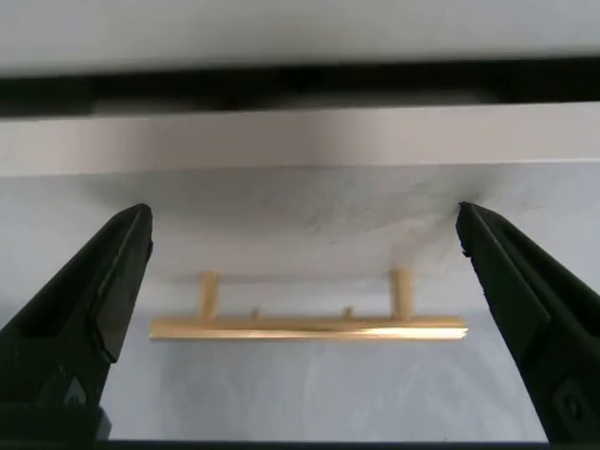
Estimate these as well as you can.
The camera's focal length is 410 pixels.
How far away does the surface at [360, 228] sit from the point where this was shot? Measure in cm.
16.5
